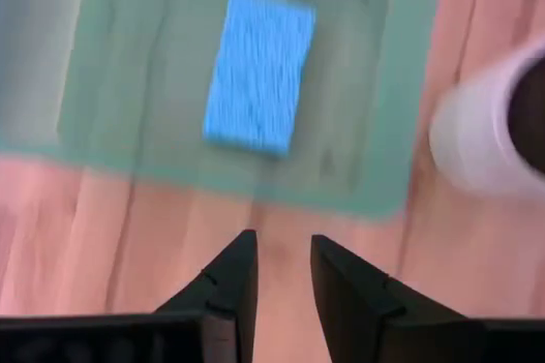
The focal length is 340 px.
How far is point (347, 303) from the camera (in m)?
0.073
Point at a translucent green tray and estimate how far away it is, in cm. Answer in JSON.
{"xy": [78, 114], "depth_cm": 24.6}
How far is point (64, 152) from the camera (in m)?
0.245
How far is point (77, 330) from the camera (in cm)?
3.5
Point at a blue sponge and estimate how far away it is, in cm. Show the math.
Pixel: (261, 76)
Opposite edges: (215, 64), (300, 82)
Apparent span = sqrt((300 - 215)^2 + (82 - 64)^2) = 87 px
True span ≈ 6.0 cm
Depth = focal length * true span / apparent span = 340 * 6.0 / 87 = 23.4 cm
